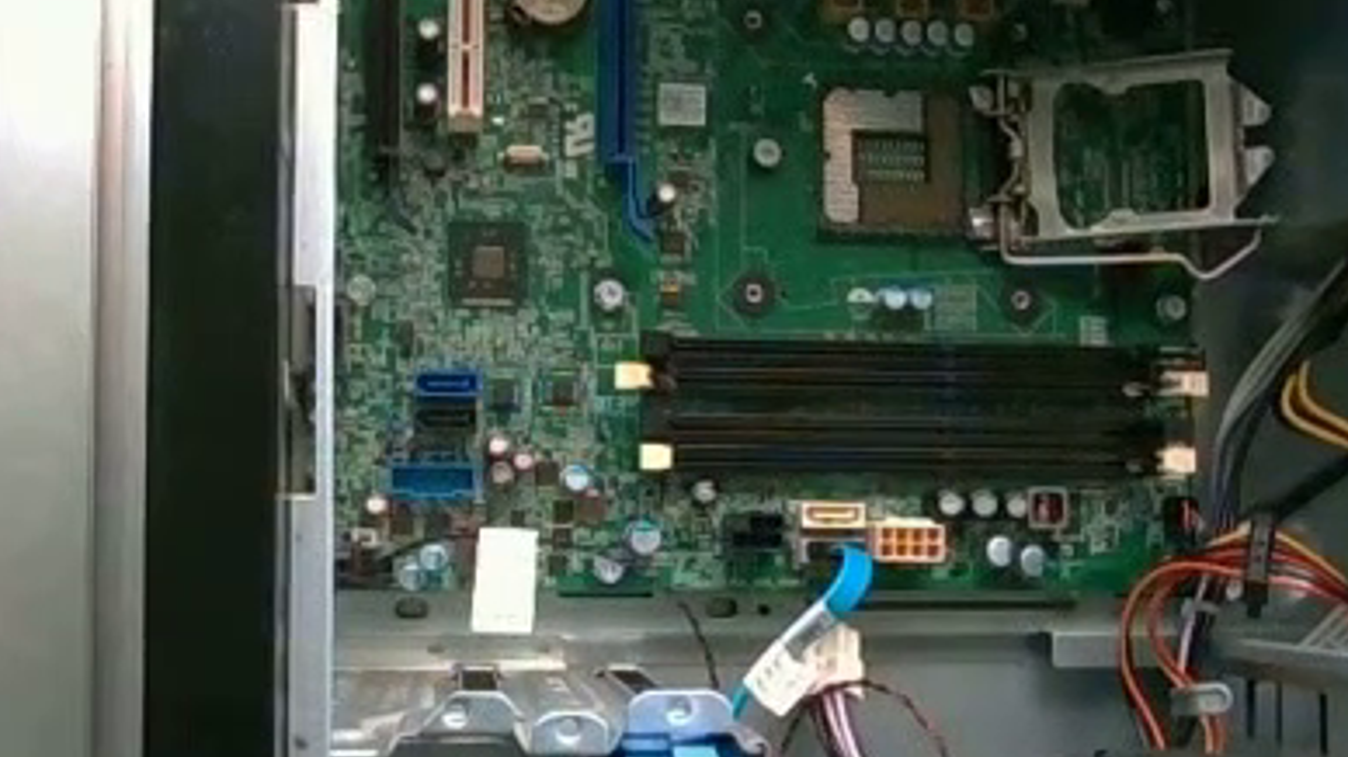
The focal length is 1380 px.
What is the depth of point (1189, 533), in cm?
37.3
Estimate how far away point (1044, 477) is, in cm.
37.7
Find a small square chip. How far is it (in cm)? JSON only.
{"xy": [491, 265], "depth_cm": 36.4}
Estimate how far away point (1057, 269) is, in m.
0.381
